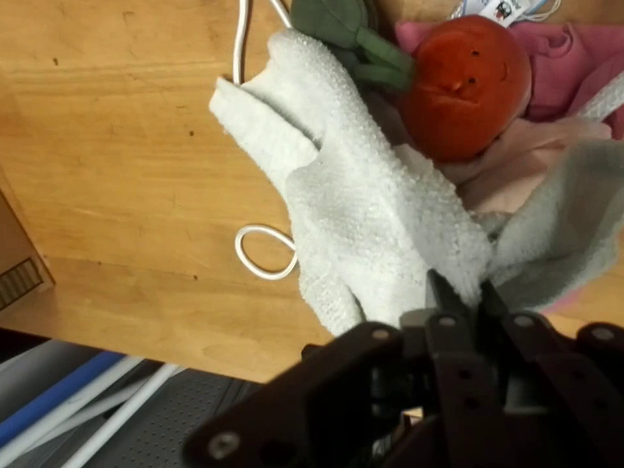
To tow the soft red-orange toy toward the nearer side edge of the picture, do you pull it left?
No
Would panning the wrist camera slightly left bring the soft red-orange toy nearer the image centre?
No
